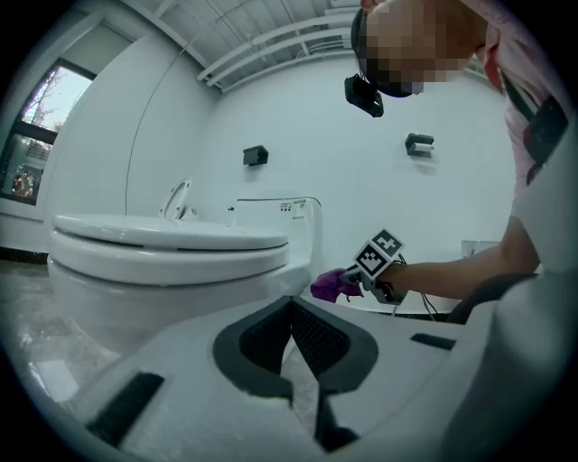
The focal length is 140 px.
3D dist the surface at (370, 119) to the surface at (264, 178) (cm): 89
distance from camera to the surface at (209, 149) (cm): 131
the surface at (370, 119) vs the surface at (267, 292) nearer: surface at (267, 292)
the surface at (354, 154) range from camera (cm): 74
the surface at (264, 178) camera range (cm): 97
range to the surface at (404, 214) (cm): 61
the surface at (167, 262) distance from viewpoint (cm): 9
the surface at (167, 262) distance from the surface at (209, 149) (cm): 176
